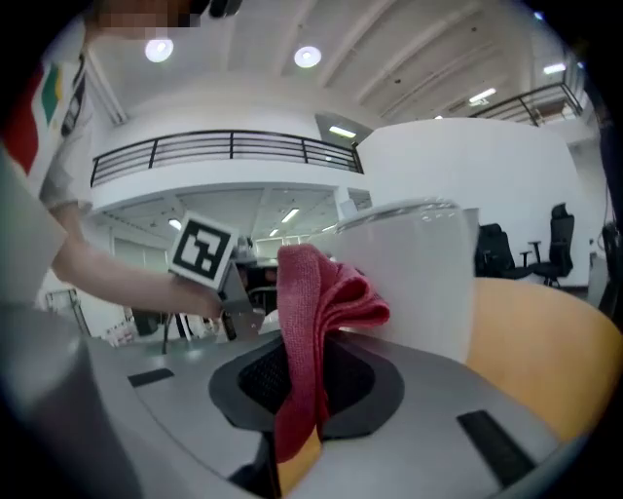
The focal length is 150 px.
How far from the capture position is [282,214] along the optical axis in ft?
16.025

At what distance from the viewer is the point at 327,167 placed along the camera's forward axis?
9.497 ft

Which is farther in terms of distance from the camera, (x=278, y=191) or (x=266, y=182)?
(x=278, y=191)

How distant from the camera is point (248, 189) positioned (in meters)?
2.851

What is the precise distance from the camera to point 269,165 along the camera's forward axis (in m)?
2.361

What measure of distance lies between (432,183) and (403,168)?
0.716 metres

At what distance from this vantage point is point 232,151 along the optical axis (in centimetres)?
221.0

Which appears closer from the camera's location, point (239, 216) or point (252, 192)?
point (252, 192)

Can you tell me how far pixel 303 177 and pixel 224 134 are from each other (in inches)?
72.07

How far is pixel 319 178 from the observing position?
2.810 m

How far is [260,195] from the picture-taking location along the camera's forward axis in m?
3.236

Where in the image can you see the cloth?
(310,313)

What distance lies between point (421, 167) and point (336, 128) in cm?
418.1

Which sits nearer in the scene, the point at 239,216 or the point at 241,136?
the point at 241,136

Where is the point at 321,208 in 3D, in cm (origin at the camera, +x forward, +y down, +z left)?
(491.2, -170.8, -47.4)

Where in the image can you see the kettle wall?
(414,284)

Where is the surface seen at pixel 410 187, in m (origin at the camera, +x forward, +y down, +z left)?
(2.448, -1.407, -2.054)

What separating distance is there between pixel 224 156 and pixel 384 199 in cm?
345.7

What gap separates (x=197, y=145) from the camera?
76.23 inches
